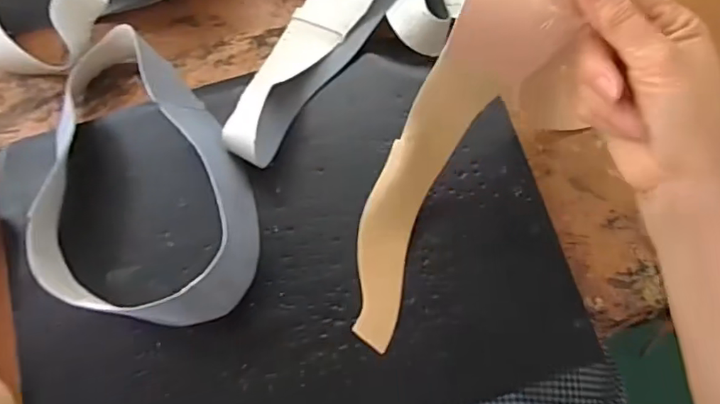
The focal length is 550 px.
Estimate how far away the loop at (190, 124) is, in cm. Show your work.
Endpoints: (130, 25), (132, 318)
Physical size ≈ 22.6 cm
Size in the image = √((132 - 130)² + (318 - 25)²) = 293 px
Distance = focal length · physical size / size in the image = 550 · 22.6 / 293 = 42.4 cm
